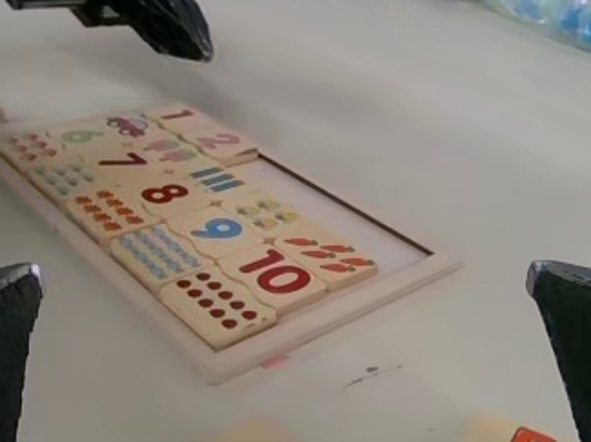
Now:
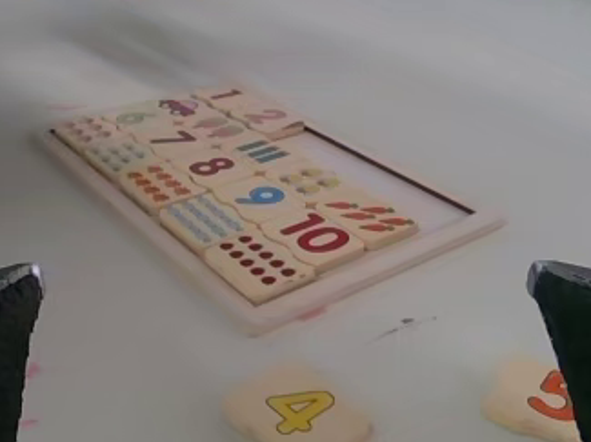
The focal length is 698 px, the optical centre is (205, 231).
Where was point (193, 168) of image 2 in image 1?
[145, 194]
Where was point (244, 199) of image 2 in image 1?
[200, 231]
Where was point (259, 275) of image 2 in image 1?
[218, 317]
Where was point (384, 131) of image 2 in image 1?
[338, 162]
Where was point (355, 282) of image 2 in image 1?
[318, 327]
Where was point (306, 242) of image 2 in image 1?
[266, 282]
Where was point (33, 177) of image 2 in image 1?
out of view
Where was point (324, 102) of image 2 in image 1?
[277, 128]
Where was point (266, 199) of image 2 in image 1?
[223, 232]
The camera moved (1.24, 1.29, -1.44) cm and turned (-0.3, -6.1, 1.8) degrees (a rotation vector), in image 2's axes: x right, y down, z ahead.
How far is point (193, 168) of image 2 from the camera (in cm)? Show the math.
Same point in image 1: (145, 194)
Lens distortion: small
Corrected for the turn = (145, 194) rotated by (0.3, 6.1, -1.8) degrees = (218, 191)
Shift in x = 218 − 193 = 25 px
Pixels from centre = 218 − 205 = 13 px
Depth = (focal length × move right − pixels from centre × move ahead) ÷ shift = (698 × 1.24 − 13 × (-1.44)) ÷ 25 = (865.52 − (-18.72)) ÷ 25 = 884.24 ÷ 25 = 35.4 cm
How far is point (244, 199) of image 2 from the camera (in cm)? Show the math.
Same point in image 1: (200, 231)
Lens distortion: small
Corrected for the turn = (200, 231) rotated by (0.3, 6.1, -1.8) degrees = (274, 226)
Shift in x = 274 − 244 = 30 px
Pixels from centre = 274 − 205 = 69 px
Depth = (focal length × move right − pixels from centre × move ahead) ÷ shift = (698 × 1.24 − 69 × (-1.44)) ÷ 30 = (865.52 − (-99.36)) ÷ 30 = 964.88 ÷ 30 = 32.2 cm
